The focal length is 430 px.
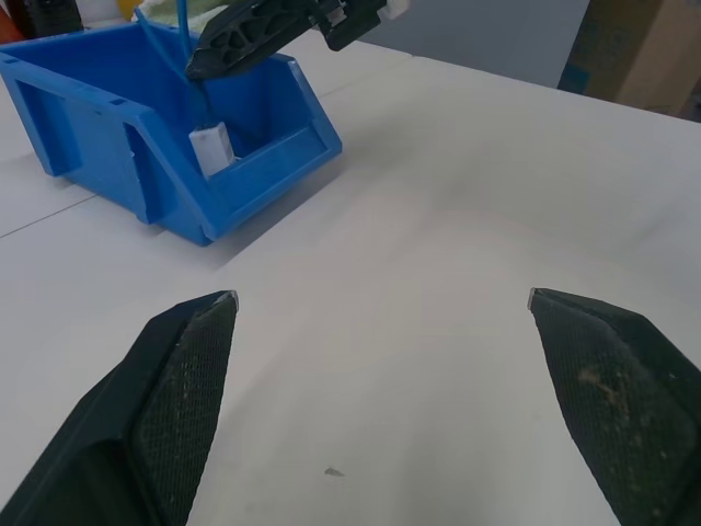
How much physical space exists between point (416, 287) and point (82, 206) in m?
0.213

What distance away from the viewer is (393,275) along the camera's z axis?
24.3cm

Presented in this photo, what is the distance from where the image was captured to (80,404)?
6.2cm

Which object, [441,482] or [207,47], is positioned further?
[207,47]

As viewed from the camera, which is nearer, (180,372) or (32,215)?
(180,372)

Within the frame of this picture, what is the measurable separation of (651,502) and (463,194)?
10.57 inches

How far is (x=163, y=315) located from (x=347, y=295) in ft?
0.510

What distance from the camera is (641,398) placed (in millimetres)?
65

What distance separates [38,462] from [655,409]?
0.281ft

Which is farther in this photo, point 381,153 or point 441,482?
point 381,153

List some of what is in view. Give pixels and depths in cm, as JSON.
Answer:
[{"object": "small white coupler", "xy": [210, 148], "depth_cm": 25.1}]

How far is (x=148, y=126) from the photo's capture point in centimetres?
19.3

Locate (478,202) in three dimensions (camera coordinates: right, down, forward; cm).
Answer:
(9.1, -4.5, 30.7)

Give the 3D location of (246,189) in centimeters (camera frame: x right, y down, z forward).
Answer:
(-5.6, -4.1, 23.4)

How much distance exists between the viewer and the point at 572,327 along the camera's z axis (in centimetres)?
8.4

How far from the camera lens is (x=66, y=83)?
0.214 m

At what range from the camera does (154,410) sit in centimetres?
6.2

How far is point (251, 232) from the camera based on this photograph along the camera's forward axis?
10.30 inches
